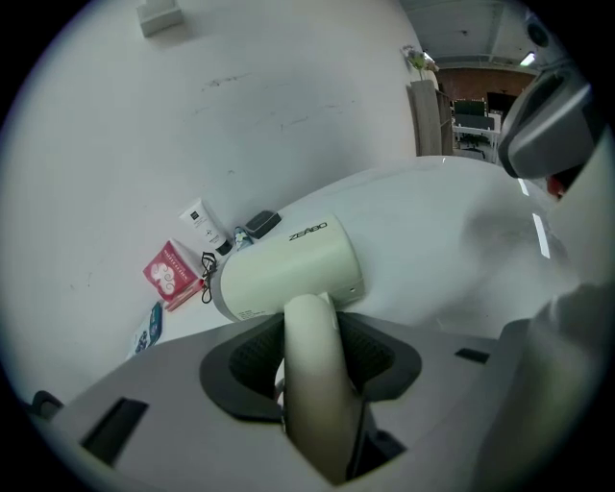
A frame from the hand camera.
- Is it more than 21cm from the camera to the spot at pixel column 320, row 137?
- Yes.
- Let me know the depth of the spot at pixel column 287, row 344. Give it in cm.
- 7.1cm.
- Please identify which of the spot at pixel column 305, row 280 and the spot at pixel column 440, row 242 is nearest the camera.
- The spot at pixel column 305, row 280.
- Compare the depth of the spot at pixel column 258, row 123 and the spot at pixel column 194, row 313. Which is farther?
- The spot at pixel column 258, row 123.
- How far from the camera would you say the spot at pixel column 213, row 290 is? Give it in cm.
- 10.7cm.
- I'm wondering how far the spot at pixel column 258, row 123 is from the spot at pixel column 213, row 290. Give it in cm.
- 33.1cm.
